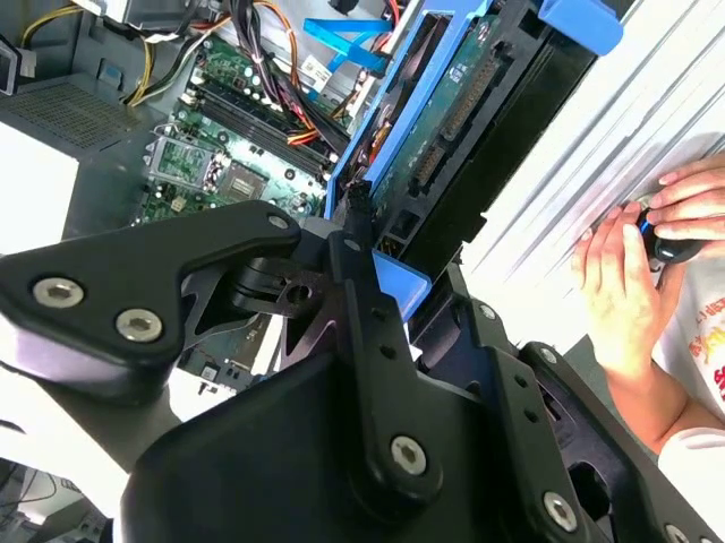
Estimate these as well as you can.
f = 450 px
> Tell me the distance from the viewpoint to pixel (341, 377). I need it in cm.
I'd estimate 7.8 centimetres.
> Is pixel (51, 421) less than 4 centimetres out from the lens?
no
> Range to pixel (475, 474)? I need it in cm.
The camera is 7.3 centimetres from pixel (475, 474).
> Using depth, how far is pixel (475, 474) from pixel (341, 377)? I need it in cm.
approx 2.7 centimetres
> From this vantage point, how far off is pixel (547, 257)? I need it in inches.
Roughly 20.1 inches.
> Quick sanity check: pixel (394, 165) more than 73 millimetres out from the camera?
yes
